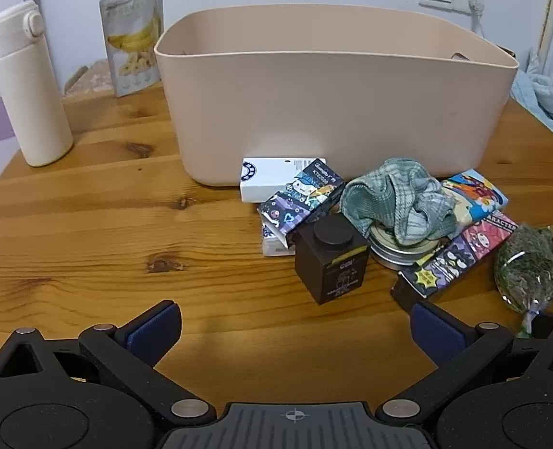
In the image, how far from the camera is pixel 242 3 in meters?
0.59

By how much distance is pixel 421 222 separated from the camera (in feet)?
0.65

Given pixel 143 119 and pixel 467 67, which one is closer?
pixel 467 67

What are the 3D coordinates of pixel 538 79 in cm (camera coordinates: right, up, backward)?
(57.4, 31.9, -58.6)

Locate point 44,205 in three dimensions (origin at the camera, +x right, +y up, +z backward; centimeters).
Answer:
(-22.0, 1.7, -28.7)

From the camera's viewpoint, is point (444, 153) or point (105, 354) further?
point (444, 153)

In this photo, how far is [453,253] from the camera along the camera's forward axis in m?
0.21

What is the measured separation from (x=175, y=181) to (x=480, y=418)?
292 millimetres

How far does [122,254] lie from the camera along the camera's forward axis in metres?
0.24

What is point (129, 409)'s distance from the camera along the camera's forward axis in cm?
5.9

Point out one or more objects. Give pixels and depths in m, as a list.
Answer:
- beige bin (336, 96): 0.223 m

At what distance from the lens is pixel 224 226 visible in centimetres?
26.3

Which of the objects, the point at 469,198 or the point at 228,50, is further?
the point at 228,50

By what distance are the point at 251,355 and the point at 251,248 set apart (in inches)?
3.15

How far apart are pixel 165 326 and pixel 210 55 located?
6.28 inches

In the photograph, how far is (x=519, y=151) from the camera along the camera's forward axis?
0.34 m

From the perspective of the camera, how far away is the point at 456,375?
0.07m

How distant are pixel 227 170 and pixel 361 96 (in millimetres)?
115
